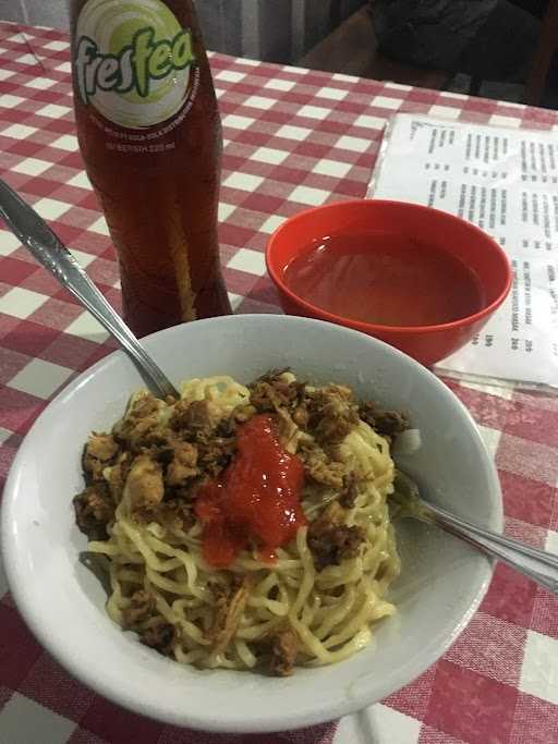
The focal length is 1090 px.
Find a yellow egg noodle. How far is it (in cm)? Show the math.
Pixel: (271, 586)
Endpoints: (112, 588), (393, 538)
Apparent size = sqrt((393 - 112)^2 + (588 - 538)^2) = 285 px
Real size: about 10.1 cm
Distance = focal length * real size / apparent size = 1090 * 10.1 / 285 = 38.6 cm
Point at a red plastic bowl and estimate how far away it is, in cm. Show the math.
Pixel: (408, 228)
Endpoints: (273, 236), (506, 293)
Apparent size = sqrt((506 - 273)^2 + (293 - 236)^2) = 240 px
Real size: about 10.9 cm
Distance = focal length * real size / apparent size = 1090 * 10.9 / 240 = 49.5 cm
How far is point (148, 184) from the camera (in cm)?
42.9
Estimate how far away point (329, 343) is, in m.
0.421
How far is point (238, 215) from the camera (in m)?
0.588
